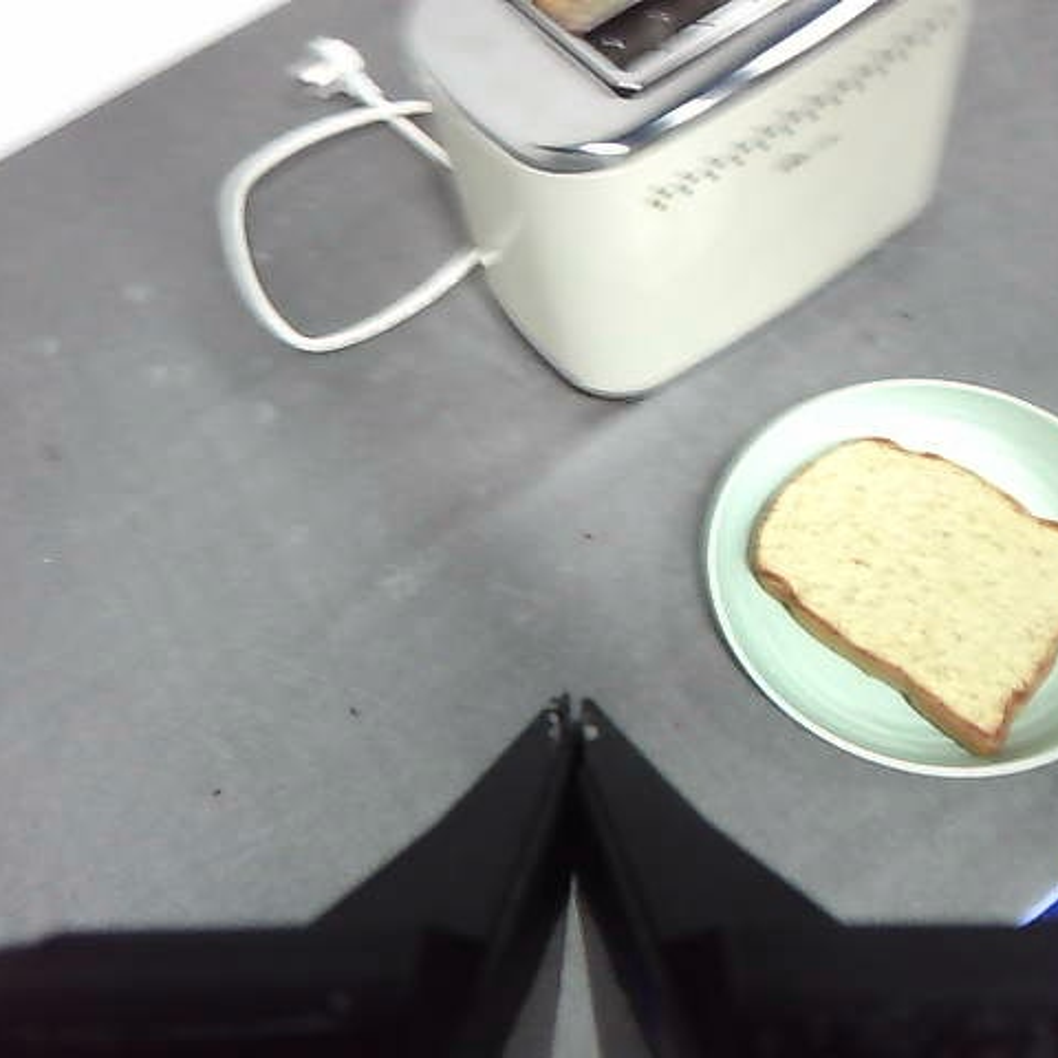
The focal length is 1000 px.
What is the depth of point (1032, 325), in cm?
53.6
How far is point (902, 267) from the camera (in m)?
0.57
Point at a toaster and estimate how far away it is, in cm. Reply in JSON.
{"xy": [675, 164], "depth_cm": 41.1}
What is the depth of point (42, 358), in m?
0.64
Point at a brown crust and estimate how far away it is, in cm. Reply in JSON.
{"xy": [959, 728], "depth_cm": 43.0}
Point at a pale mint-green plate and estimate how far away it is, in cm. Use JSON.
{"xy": [999, 435], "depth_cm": 49.9}
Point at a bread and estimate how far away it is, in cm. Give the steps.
Position in the image: (900, 556)
Opposite edges: (793, 474), (1056, 656)
Size in pixels = sqrt((1056 - 793)^2 + (656 - 474)^2) = 320 px
Real size ≈ 14.4 cm
Depth = focal length * real size / size in pixels = 1000 * 14.4 / 320 = 45.0 cm
